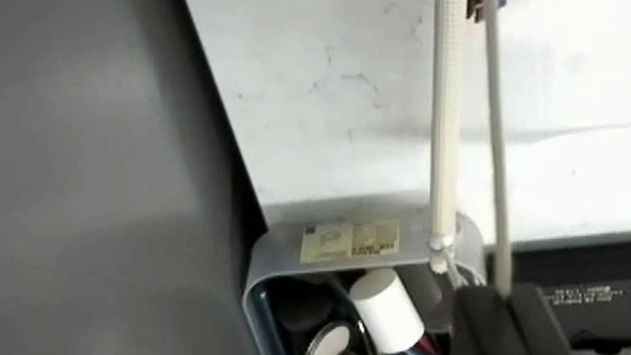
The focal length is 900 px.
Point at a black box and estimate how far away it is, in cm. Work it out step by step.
Pixel: (605, 281)
Endpoints: (593, 245), (602, 343)
Apparent span = sqrt((602 - 593)^2 + (343 - 245)^2) = 98 px
Physical span ≈ 6.5 cm
Distance from the camera = focal length * physical span / apparent span = 900 * 6.5 / 98 = 59.7 cm
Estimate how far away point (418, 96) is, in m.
0.524
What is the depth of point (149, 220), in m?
0.460
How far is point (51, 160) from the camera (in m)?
0.361
